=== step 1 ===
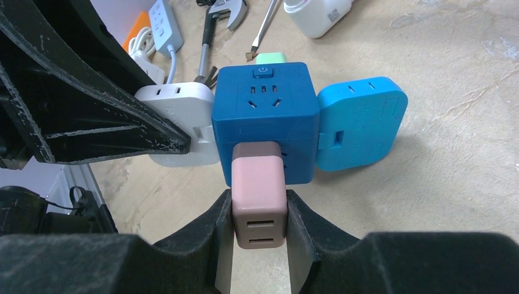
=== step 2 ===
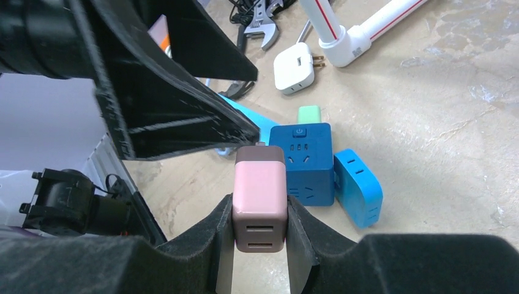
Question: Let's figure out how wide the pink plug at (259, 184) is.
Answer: 25 millimeters.

